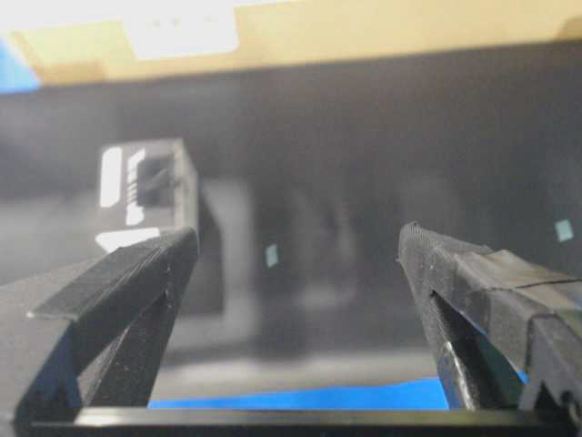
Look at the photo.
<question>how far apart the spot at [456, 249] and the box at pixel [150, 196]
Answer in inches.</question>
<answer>About 9.9 inches</answer>
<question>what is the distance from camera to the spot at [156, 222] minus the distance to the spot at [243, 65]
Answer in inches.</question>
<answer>About -3.7 inches</answer>
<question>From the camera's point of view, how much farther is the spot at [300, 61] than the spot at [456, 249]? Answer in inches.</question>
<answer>About 12.2 inches</answer>
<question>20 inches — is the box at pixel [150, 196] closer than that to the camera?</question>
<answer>Yes</answer>
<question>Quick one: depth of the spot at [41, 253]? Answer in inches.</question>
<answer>About 15.5 inches</answer>
